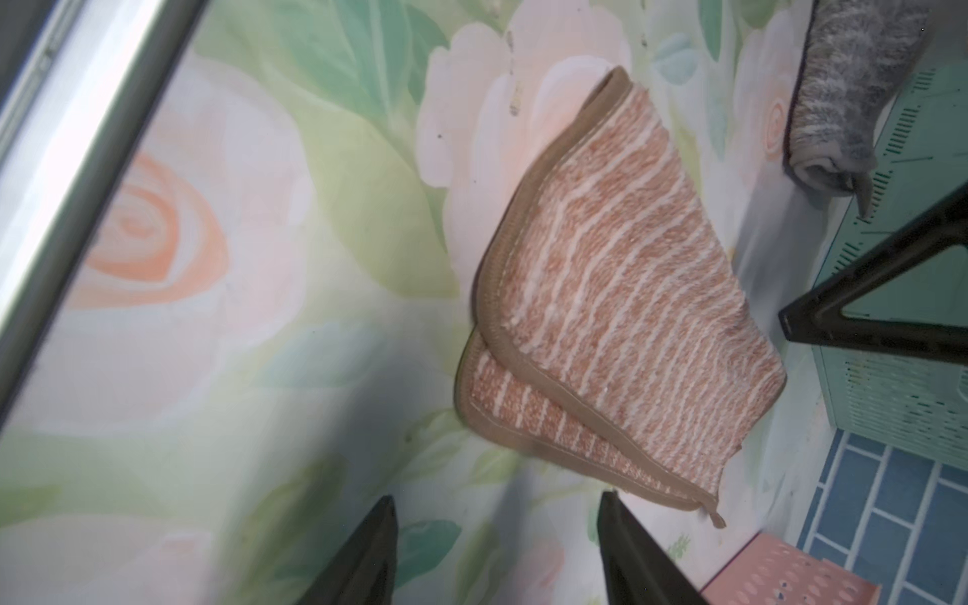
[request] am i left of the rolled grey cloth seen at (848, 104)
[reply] Yes.
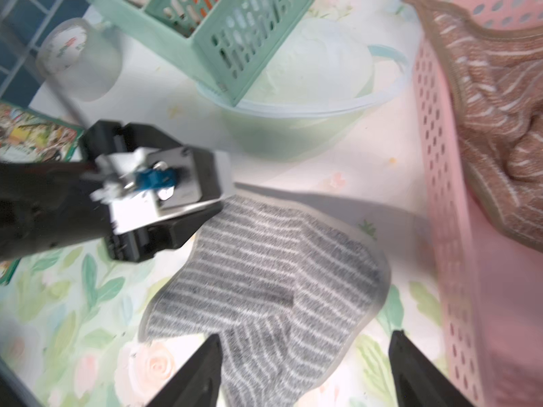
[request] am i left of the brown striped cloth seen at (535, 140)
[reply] Yes.
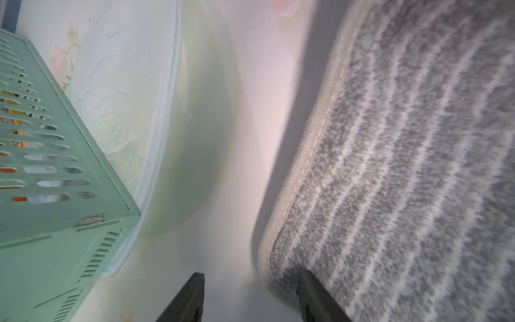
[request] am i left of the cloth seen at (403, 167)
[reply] Yes.
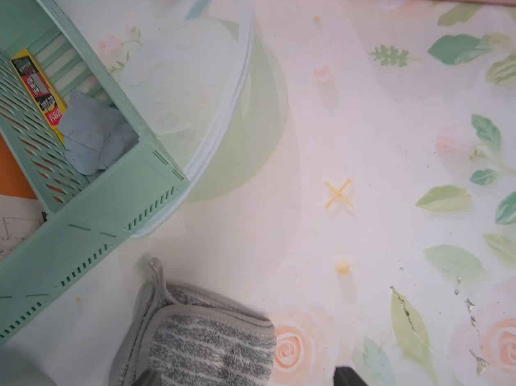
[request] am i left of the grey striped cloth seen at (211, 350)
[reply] No.
